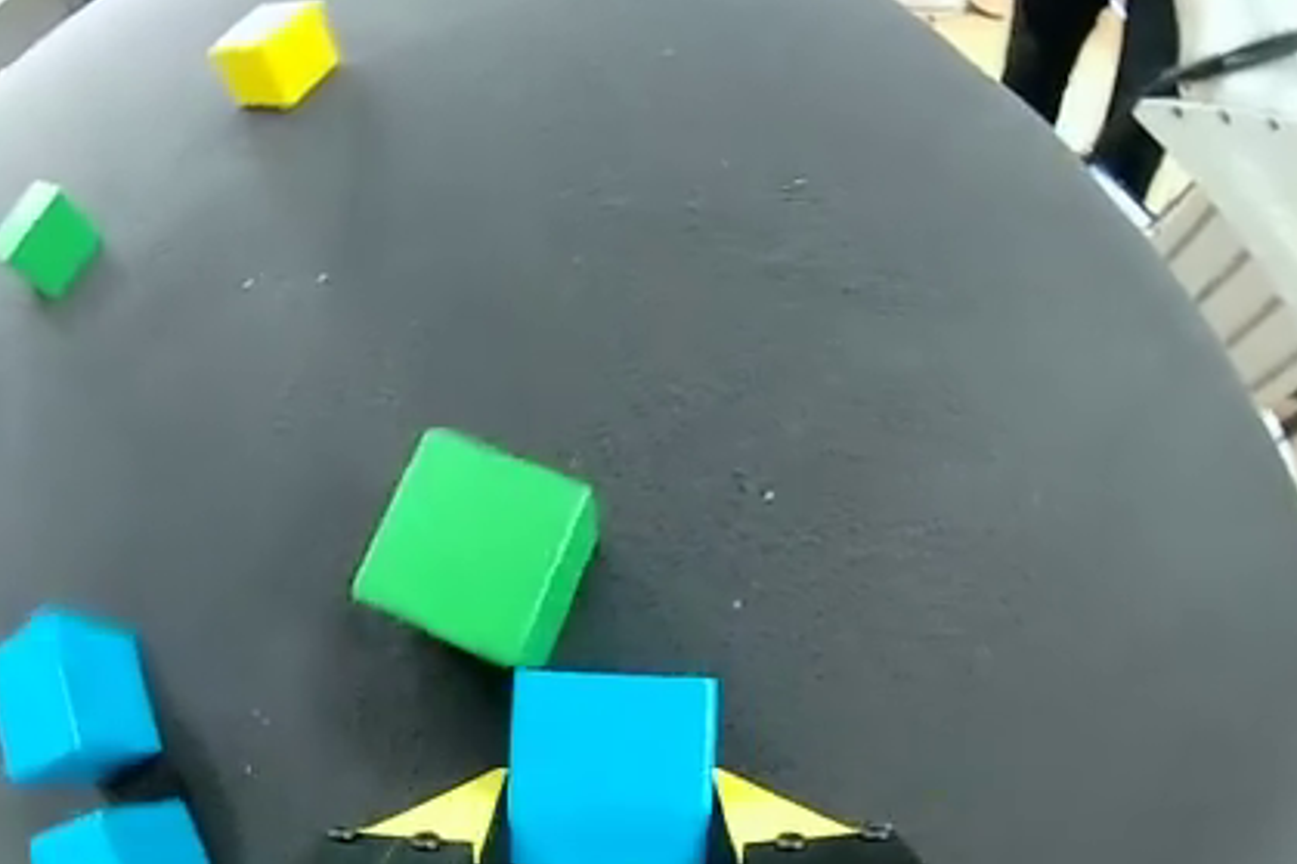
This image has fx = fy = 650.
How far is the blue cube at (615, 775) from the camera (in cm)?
9.5
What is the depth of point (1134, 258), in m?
0.15
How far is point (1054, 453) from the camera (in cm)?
13.3
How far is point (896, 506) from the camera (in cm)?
13.0
